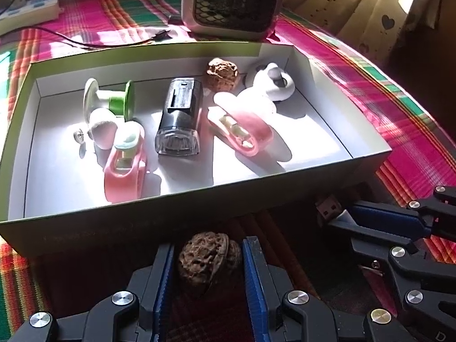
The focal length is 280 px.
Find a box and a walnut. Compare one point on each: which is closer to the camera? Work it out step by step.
Box: at (51, 206), depth ≈ 14.0 cm
Walnut: at (222, 74), depth ≈ 20.9 cm
Comparison: 14.0 < 20.9
Closer to the camera: box
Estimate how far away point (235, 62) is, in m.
0.242
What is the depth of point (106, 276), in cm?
12.5
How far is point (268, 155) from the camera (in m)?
0.190
